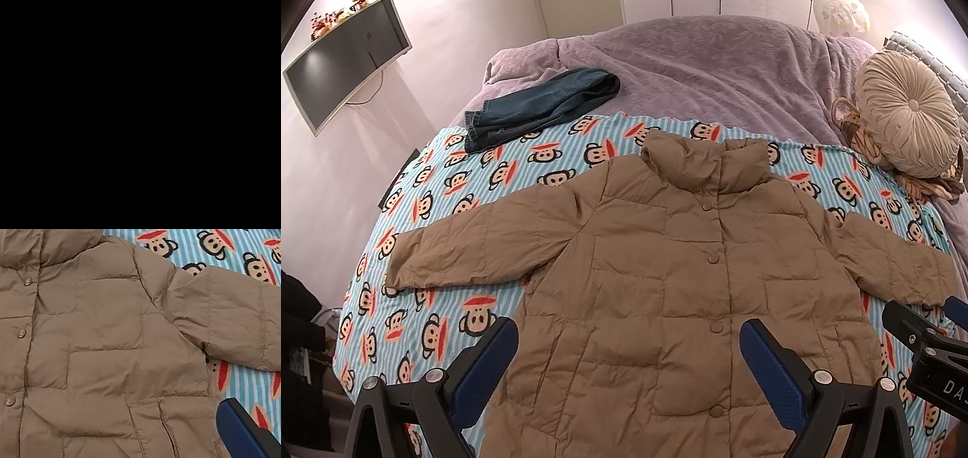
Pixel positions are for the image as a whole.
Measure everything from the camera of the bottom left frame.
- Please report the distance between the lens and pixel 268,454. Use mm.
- Approximately 78 mm.
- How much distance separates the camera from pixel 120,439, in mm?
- About 294 mm from the camera.
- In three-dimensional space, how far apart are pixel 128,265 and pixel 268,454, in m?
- Somewhere around 0.381 m.
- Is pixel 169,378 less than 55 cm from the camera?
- Yep
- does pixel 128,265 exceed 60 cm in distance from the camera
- Nope
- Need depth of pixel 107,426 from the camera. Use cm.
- Depth: 29.9 cm.
